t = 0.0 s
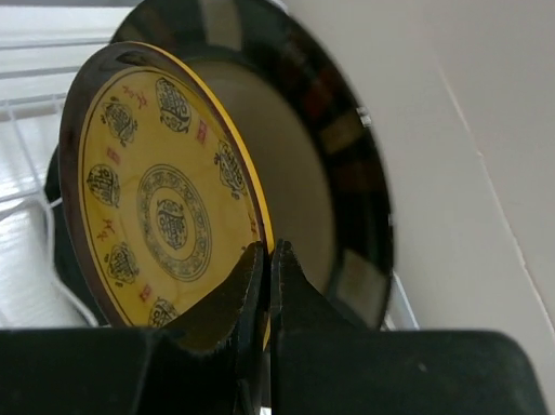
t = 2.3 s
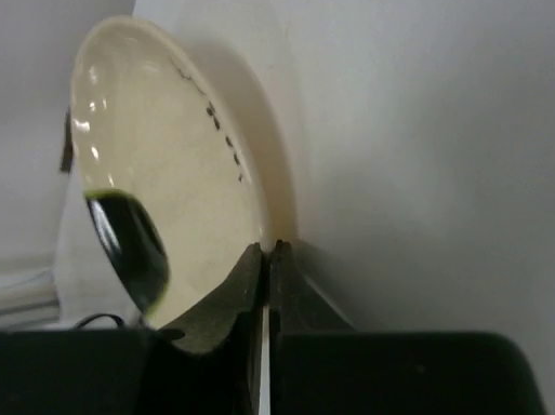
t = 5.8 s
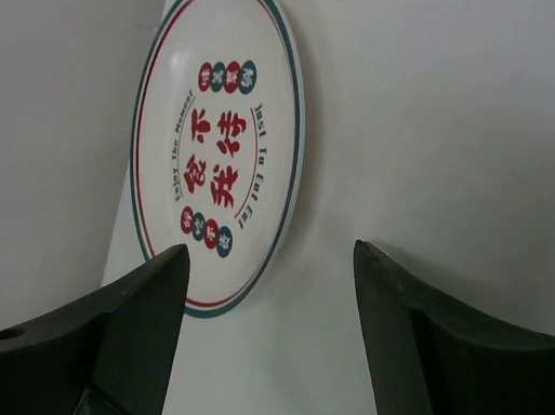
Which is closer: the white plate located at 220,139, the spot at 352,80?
The spot at 352,80.

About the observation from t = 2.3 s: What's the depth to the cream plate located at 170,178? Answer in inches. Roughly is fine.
Approx. 8 inches.

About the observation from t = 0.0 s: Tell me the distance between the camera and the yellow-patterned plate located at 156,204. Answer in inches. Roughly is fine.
Approx. 8 inches.

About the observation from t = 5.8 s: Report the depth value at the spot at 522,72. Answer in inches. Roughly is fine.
Approx. 5 inches.

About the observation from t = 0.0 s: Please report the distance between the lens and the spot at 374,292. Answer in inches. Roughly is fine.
Approx. 7 inches.

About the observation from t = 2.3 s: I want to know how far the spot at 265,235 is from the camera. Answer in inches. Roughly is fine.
Approx. 6 inches.

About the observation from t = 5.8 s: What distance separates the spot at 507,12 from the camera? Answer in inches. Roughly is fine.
Approx. 5 inches.

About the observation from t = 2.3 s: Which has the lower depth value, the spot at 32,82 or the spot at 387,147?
The spot at 387,147.

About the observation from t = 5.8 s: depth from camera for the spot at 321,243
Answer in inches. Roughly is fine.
Approx. 7 inches.

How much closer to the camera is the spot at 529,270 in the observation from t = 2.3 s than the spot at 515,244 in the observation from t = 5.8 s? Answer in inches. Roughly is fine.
1 inch.

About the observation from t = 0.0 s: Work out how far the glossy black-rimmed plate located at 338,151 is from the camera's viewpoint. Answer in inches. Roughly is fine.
Approx. 7 inches.

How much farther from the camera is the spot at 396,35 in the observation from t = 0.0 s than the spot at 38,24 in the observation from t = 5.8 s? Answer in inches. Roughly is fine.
4 inches.

